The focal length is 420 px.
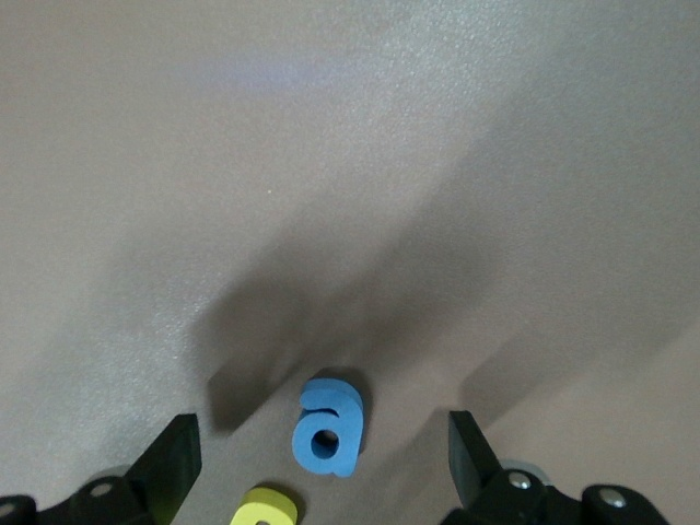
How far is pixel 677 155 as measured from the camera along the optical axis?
136mm

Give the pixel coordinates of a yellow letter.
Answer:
[265, 510]

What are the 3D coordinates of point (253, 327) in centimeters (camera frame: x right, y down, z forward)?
(-3.5, 2.2, 14.8)

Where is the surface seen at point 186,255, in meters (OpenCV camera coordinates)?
(-0.056, -0.003, 0.143)

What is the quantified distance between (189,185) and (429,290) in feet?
0.286

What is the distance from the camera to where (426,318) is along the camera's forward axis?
14.6cm

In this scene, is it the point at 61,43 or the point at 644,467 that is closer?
the point at 61,43

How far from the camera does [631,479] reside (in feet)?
0.515

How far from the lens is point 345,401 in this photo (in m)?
0.144

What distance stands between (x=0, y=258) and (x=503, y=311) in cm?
17.4

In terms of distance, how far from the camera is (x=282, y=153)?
13.7cm

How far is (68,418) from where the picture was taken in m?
0.155

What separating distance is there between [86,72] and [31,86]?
0.74 inches

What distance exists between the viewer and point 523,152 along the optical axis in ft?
0.446

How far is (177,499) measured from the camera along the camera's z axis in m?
0.130

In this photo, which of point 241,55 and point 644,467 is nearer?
point 241,55

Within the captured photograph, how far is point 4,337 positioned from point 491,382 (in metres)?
0.174
